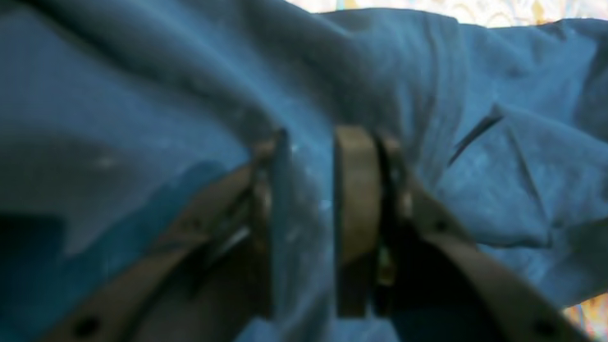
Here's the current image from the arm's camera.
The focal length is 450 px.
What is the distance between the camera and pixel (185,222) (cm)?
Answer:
Pixel (185,222) sits about 9cm away.
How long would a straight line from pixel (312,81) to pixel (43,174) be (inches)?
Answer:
My estimate is 4in.
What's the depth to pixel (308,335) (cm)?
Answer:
18cm from the camera.
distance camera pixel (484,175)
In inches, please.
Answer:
It's roughly 9in from the lens.
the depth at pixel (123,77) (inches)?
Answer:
About 6in from the camera.
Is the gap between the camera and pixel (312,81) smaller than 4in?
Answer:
no
